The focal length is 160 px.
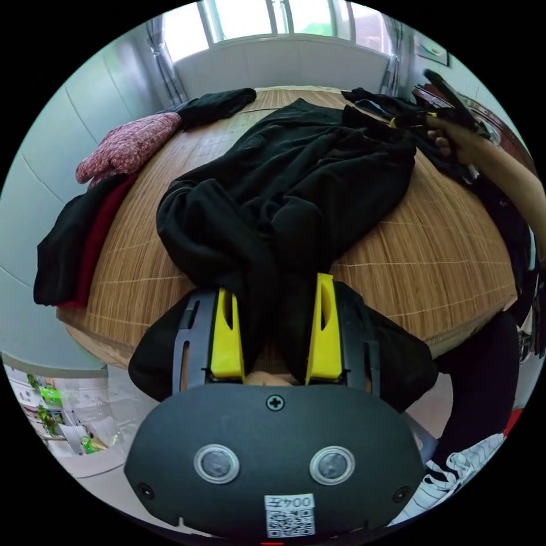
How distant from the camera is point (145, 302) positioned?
0.674 ft

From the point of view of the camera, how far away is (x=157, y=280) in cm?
21.8

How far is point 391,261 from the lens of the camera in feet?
0.66

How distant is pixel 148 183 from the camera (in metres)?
0.33

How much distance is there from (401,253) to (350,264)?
9.7cm

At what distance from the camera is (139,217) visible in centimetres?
27.9

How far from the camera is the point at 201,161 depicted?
0.33m

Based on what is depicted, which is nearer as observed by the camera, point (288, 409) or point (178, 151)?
point (288, 409)

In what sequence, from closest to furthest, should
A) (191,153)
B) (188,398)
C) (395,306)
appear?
(188,398) < (395,306) < (191,153)

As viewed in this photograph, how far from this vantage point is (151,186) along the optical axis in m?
0.32

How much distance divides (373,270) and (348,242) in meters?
0.05

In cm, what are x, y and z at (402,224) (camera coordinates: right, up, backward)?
(22.6, 9.6, -22.2)

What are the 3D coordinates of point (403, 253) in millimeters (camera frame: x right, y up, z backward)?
(201, 39, -203)

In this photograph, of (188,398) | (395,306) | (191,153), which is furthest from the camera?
(191,153)

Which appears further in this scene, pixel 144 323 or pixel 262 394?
pixel 144 323

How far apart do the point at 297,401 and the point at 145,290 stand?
0.916ft

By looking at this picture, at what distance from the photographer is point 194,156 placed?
0.34 m

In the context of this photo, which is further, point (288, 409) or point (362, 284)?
point (362, 284)

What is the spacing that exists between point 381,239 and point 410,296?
0.10m

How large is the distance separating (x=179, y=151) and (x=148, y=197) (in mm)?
228

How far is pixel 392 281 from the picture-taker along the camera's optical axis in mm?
191

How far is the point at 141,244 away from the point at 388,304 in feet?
1.43

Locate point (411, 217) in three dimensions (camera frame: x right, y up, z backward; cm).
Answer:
(25.9, 11.6, -22.7)
